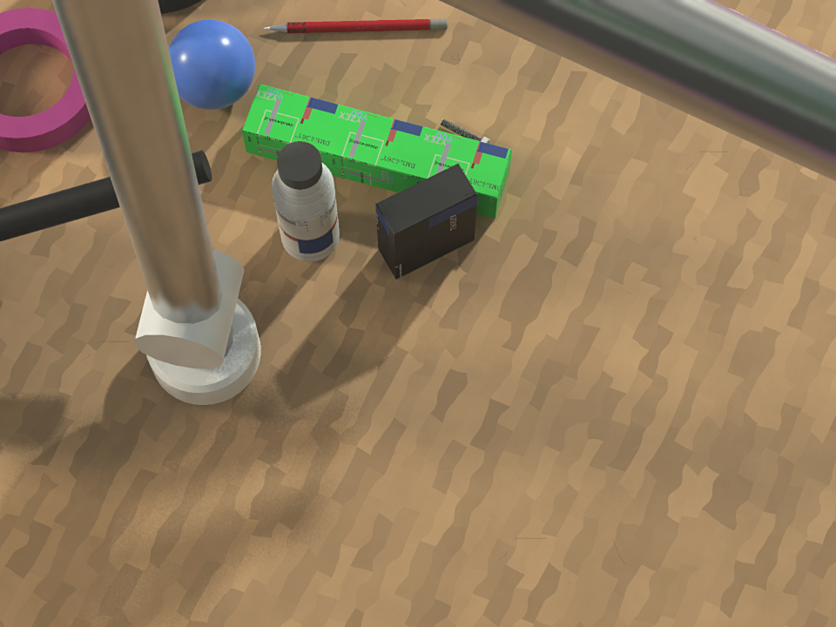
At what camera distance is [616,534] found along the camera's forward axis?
1.168 metres

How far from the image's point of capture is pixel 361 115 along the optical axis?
4.087 ft

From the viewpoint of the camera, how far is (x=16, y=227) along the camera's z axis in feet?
3.766

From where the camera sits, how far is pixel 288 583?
115.6 centimetres

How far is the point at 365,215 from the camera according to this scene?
125.6 cm

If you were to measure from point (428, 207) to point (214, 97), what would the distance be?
0.194 m

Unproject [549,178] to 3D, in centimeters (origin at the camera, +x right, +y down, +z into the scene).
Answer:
(9.9, -10.1, 126.6)

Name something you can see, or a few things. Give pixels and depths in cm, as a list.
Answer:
- bolt (462, 131): 127.3 cm
- box (427, 220): 116.9 cm

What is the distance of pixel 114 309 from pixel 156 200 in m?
0.327

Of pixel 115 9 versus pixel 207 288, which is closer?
pixel 115 9

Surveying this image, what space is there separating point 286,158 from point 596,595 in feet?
1.191

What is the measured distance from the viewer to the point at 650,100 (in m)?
1.290

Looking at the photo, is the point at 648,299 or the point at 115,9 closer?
the point at 115,9

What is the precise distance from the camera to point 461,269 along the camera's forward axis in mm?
1240

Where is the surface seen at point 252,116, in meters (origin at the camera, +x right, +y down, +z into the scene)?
(-0.122, -0.145, 1.246)

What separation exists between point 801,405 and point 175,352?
442 millimetres

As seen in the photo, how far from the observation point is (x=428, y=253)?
1.224m

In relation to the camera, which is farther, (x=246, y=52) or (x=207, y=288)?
(x=246, y=52)
